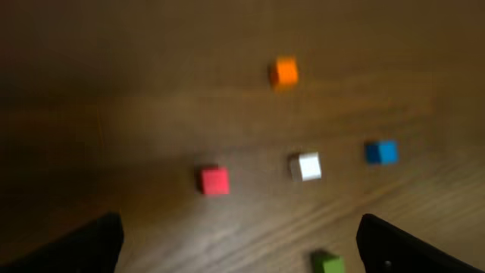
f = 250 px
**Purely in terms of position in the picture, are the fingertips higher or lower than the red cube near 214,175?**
Lower.

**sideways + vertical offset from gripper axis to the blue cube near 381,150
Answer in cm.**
17.6 cm right, 8.5 cm down.

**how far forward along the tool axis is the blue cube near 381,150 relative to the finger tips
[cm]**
Around 22.2 cm.

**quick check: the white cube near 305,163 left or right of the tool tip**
Right.

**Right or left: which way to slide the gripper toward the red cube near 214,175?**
Left.

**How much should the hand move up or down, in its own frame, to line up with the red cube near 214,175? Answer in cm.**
7.8 cm down.

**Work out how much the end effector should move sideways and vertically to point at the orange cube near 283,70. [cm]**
4.3 cm right, 1.1 cm up.

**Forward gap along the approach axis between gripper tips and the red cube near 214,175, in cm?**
Around 14.3 cm.

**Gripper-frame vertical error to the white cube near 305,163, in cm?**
8.3 cm down.

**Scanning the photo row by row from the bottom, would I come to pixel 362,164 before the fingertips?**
No.

